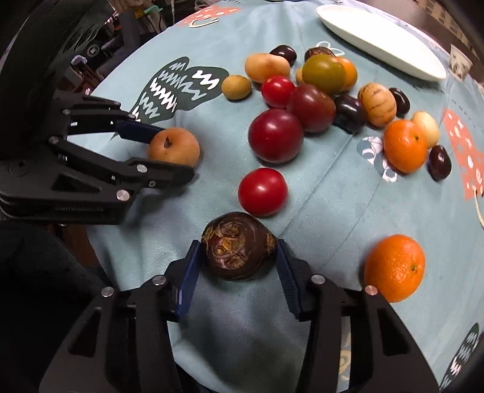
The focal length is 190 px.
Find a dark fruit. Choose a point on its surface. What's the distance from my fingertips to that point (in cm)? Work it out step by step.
Where the fingertips would meet: at (241, 248), depth ~ 12.9 cm
Dark fruit: at (237, 243), depth ~ 10.6 cm
Forward = object depth - fingertip depth = 10.6 - 12.9 = -2.3 cm
Right of the fingertips ~ -0.2 cm
Down from the fingertips ~ -1.0 cm
Total distance = sqrt(forward**2 + right**2 + down**2) = sqrt((-2.3)**2 + (-0.2)**2 + (-1.0)**2) = 2.5 cm
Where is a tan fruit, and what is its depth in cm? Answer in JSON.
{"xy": [236, 86], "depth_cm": 15.4}
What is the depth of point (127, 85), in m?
0.233
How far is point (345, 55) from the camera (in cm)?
15.8
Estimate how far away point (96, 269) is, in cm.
13.9
